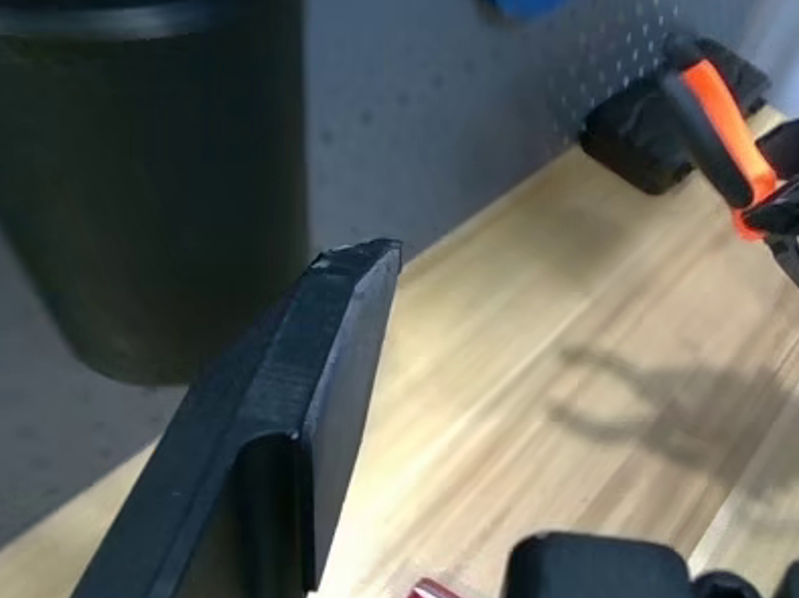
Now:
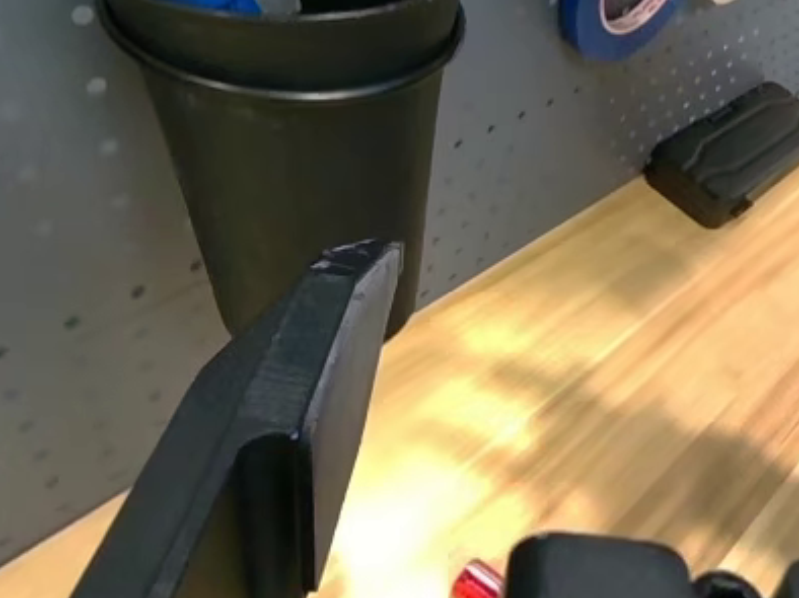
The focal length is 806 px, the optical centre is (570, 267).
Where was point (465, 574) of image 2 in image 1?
[413, 595]
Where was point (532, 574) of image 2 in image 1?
on the gripper
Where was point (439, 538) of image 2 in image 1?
[382, 558]
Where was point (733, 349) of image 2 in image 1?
[687, 321]
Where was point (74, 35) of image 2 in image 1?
out of view
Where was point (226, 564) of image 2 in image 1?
on the gripper
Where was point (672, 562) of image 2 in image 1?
on the gripper
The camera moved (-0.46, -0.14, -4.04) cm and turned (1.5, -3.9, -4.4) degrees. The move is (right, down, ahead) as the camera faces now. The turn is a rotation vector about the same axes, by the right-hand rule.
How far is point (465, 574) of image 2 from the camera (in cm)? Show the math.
Match in image 1: (413, 595)
Lens distortion: small
Without the rotation = (413, 595) rotated by (-1.5, 3.9, 4.4) degrees = (442, 605)
Shift in y = 605 - 574 = 31 px
Pixels from centre = 605 - 267 = 338 px
Depth = (focal length × move down - pixels from centre × move ahead) / shift = (806 × (-0.14) - 338 × (-4.04)) / 31 = (-112.84 - (-1365.52)) / 31 = 1252.68 / 31 = 40.4 cm
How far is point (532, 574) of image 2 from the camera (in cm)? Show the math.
Match in image 1: it moves with the camera, so can't triangulate
Depth by eye ≈ 6.3 cm
